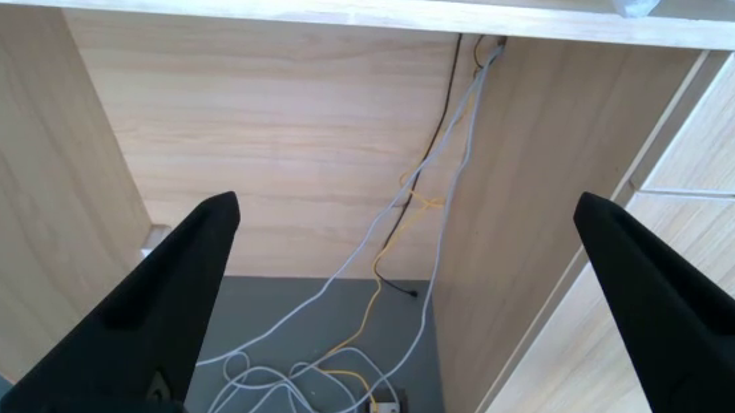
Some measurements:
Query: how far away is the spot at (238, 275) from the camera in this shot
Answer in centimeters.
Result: 125.6 centimeters
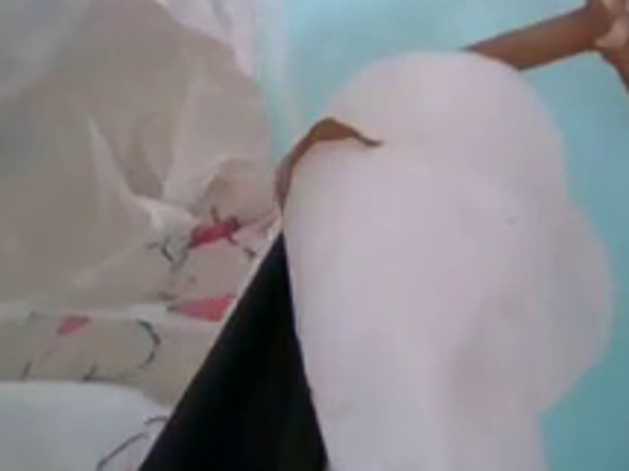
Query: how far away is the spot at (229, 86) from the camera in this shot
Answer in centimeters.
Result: 47.2 centimeters
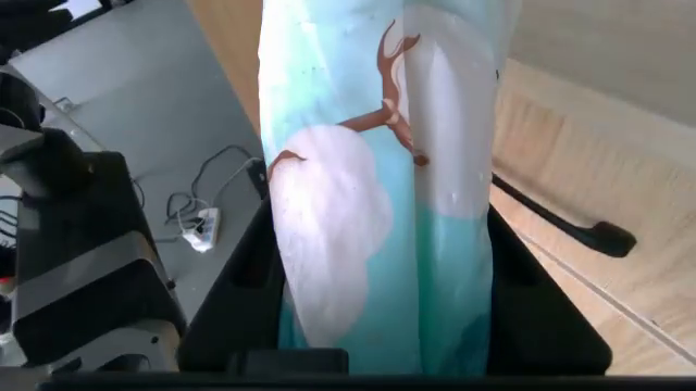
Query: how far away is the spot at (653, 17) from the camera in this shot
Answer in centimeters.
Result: 19.5 centimeters
